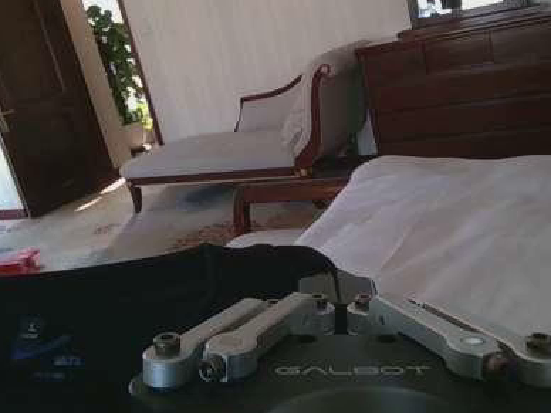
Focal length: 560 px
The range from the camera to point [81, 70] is 199.7 in.
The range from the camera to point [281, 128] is 152.7 in.
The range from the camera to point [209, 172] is 145.7 in.
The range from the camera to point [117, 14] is 218.1 in.
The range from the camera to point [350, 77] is 129.6 in.
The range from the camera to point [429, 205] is 51.5 in.
